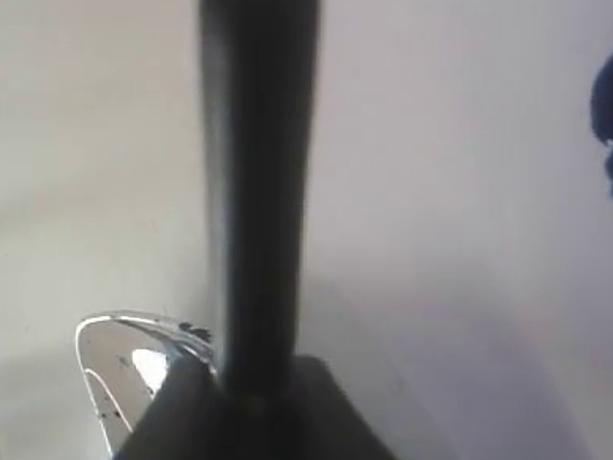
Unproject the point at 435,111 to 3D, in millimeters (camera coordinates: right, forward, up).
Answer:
(23, 143, 21)

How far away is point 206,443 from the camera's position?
9.5cm

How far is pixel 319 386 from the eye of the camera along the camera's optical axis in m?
0.105

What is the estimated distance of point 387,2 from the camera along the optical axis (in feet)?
0.486

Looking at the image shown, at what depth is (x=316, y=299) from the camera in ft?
0.637

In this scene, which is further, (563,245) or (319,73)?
(319,73)

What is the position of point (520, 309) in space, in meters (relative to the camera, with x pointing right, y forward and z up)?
(0.036, 0.136, -0.013)

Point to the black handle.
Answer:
(259, 149)

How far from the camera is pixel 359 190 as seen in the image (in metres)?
0.169

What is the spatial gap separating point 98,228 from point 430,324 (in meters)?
0.230

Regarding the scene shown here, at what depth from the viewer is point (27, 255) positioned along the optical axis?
1.716 feet

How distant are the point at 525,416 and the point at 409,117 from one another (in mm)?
57

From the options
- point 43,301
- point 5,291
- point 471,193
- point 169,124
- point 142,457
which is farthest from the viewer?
point 5,291

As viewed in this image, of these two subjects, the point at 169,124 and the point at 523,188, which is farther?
the point at 169,124

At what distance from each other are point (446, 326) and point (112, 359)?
18.4 cm

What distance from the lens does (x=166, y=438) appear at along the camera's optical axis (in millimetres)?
92

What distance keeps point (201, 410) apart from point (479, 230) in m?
0.065

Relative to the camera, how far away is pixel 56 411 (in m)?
0.558
